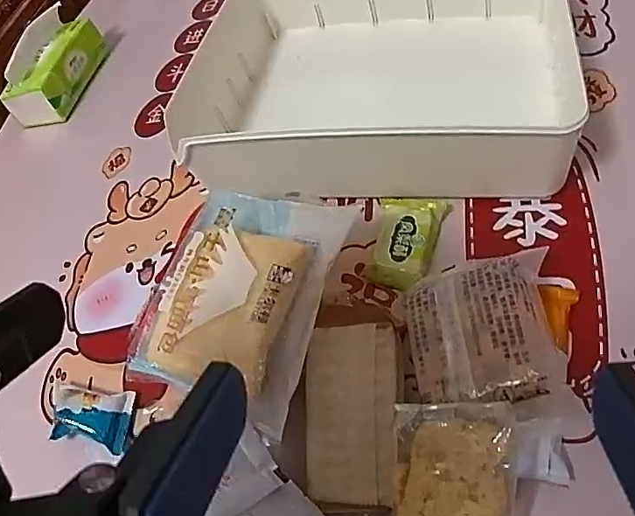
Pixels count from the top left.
From the lens, the blue candy seen at (94,413) is about 369 millimetres away.
Going straight from the blue candy seen at (94,413) to the empty white bin seen at (392,77) covers 386 millimetres.
The depth at the green tissue box seen at (54,67) is 567 millimetres.
The z-distance from the camera to the empty white bin seen at (392,77) is 475 millimetres.
